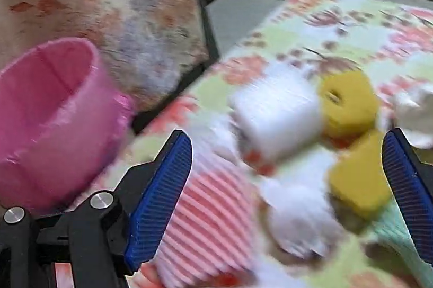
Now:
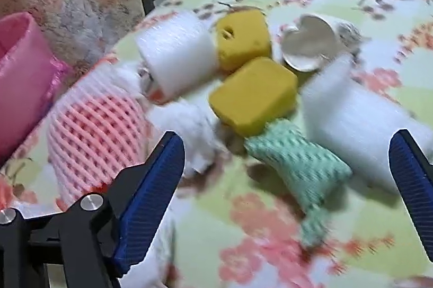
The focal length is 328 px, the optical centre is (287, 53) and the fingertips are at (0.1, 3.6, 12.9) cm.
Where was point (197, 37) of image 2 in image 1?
[308, 103]
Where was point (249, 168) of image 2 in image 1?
[365, 246]
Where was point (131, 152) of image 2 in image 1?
[248, 236]
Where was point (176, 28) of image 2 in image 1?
[280, 89]
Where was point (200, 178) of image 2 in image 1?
[317, 258]
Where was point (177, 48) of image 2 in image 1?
[282, 113]
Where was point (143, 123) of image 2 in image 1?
[257, 202]
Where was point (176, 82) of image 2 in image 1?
[278, 148]
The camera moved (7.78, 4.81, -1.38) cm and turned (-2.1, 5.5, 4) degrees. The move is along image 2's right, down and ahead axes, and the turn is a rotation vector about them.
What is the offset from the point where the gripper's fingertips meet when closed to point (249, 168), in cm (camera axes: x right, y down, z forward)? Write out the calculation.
Match in image 1: (365, 246)
Lens distortion: too large to triangulate
Depth by eye: about 23.9 cm
Right of the camera: about -2.9 cm
Down from the camera: about 8.7 cm
Offset = (right, down, depth) - fingertips = (-2.9, 8.7, 23.9) - (0.1, 3.6, 12.9) = (-3.0, 5.1, 11.0) cm
Would closing now pinch that exact spot? no
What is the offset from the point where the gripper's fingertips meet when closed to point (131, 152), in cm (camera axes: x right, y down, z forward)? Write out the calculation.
Match in image 1: (248, 236)
Lens distortion: too large to triangulate
Depth by eye: about 21.8 cm
Right of the camera: about -11.7 cm
Down from the camera: about 7.4 cm
Offset = (right, down, depth) - fingertips = (-11.7, 7.4, 21.8) - (0.1, 3.6, 12.9) = (-11.8, 3.8, 8.9) cm
Would closing now pinch that exact spot? no
